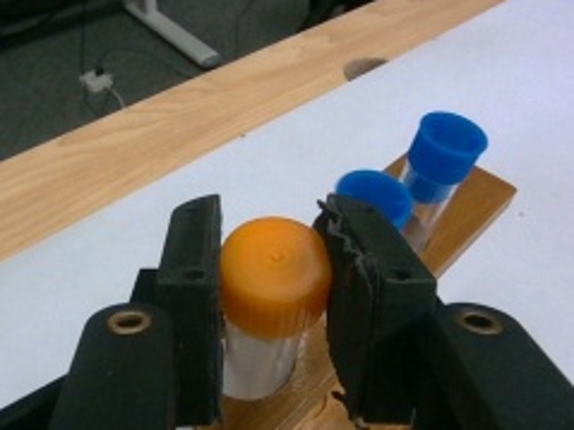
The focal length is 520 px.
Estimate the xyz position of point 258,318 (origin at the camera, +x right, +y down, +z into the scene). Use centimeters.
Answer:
(-0.5, 1.6, 8.2)

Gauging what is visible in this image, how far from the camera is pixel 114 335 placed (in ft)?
0.21

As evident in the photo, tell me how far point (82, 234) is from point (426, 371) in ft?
0.72

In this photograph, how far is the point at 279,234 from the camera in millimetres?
87

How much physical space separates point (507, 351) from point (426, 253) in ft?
0.29

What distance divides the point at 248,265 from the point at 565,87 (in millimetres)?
380

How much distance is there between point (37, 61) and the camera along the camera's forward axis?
1503mm

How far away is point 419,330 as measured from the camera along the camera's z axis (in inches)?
3.00

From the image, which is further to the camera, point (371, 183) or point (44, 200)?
point (44, 200)

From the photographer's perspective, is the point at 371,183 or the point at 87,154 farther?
the point at 87,154

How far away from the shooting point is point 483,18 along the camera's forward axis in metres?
0.46

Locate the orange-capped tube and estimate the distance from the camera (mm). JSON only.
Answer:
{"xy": [267, 296], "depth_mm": 80}

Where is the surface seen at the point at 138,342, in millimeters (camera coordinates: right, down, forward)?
(-19, 16, 64)

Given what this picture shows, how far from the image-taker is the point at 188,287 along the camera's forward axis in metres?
0.07

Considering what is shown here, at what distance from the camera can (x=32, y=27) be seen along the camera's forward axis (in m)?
1.65

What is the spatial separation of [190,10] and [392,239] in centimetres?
188.1

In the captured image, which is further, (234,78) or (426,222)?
(234,78)

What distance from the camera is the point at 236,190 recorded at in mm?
288
